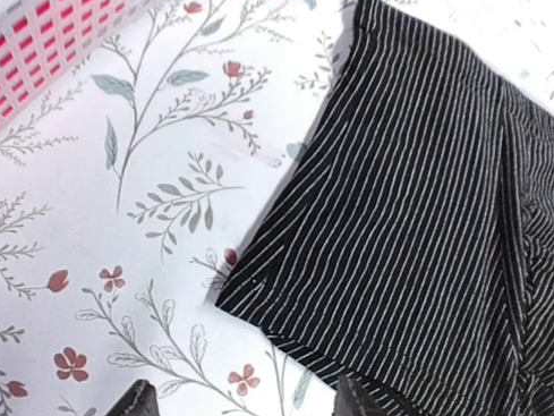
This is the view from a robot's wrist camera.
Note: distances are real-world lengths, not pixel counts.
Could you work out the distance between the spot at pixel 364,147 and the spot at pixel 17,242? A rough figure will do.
7 in
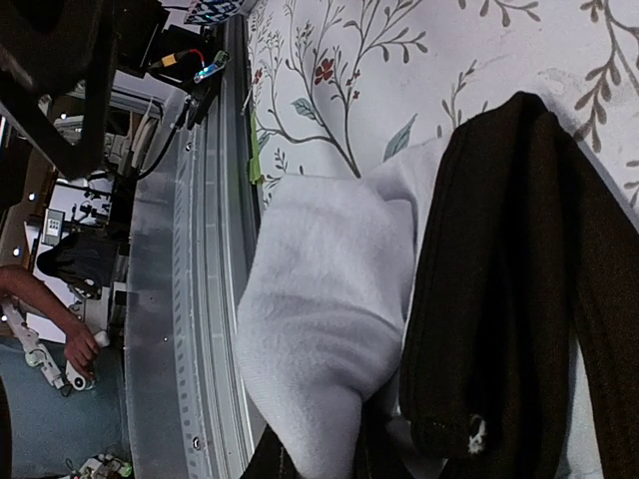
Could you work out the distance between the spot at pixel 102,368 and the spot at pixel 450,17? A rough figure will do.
36 in
